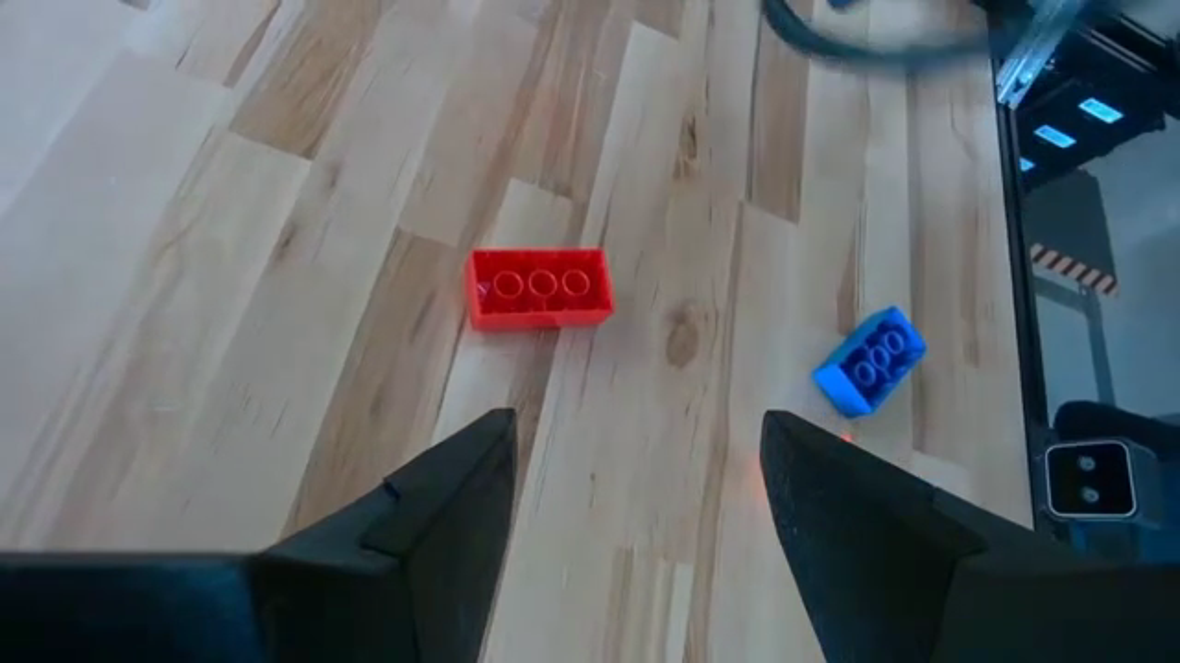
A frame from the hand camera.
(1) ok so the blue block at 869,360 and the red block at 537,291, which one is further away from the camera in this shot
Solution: blue block
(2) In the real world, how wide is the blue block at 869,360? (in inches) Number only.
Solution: 1.5
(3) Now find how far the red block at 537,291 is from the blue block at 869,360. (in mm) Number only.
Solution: 191
